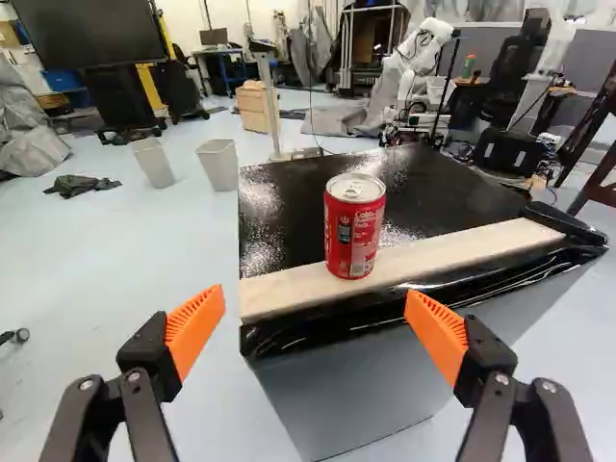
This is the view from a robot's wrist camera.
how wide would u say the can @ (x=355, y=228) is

5.4 cm.

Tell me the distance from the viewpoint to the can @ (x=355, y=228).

21.0 cm.

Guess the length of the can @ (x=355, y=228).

11.5 cm.

